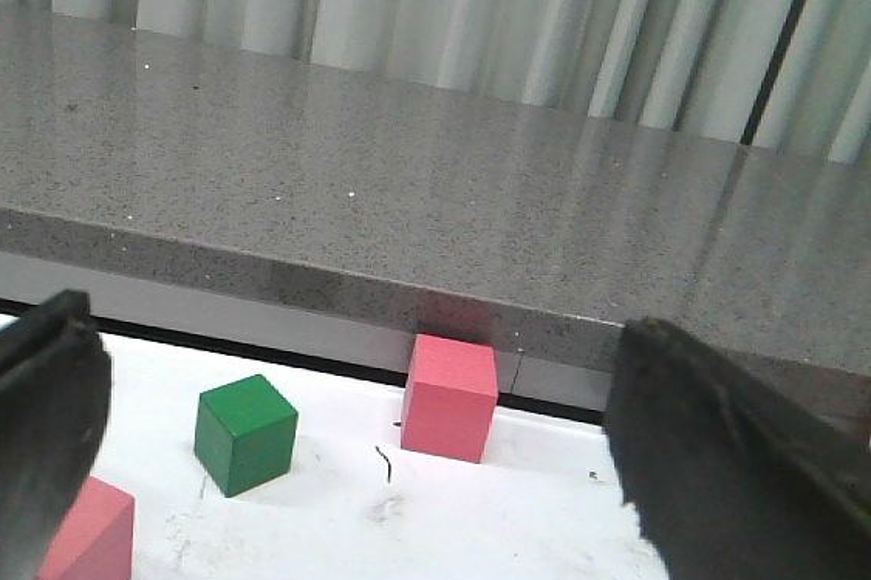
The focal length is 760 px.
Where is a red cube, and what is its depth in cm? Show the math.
Pixel: (449, 398)
Edges: (441, 454), (460, 342)
Size in the image = √((460 − 441)² + (454 − 342)²) = 114 px
True size ≈ 8.1 cm
Distance = focal length × true size / size in the image = 760 × 8.1 / 114 = 54.0 cm
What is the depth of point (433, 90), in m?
1.150
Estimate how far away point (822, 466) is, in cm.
6.8
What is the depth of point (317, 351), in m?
0.614
